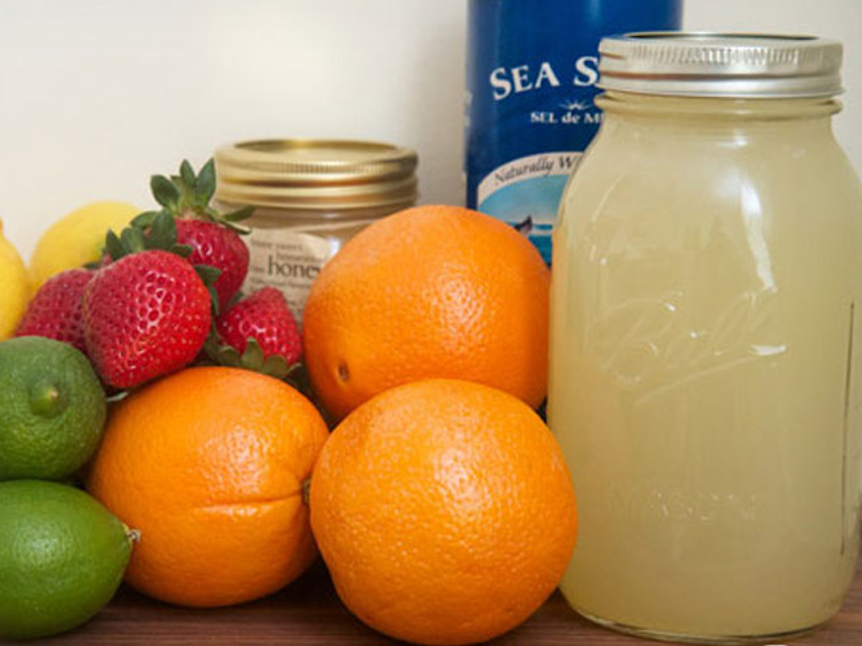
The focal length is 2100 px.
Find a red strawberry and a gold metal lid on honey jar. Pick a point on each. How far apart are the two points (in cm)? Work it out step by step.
Red strawberry: at (204, 225), depth ~ 75.1 cm
Gold metal lid on honey jar: at (317, 174), depth ~ 80.4 cm
Difference in the image plane ~ 4.4 cm
Depth difference = 80.4 - 75.1 = 5.3 cm
Total distance = sqrt(difference in the image plane**2 + depth difference**2) = sqrt(4.4**2 + 5.3**2) = 6.9 cm
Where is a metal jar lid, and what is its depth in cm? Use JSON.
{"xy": [721, 64], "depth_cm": 65.4}
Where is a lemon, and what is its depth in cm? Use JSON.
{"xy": [77, 238], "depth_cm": 83.9}
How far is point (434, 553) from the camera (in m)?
0.659
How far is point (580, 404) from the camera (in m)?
0.704
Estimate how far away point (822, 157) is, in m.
0.675
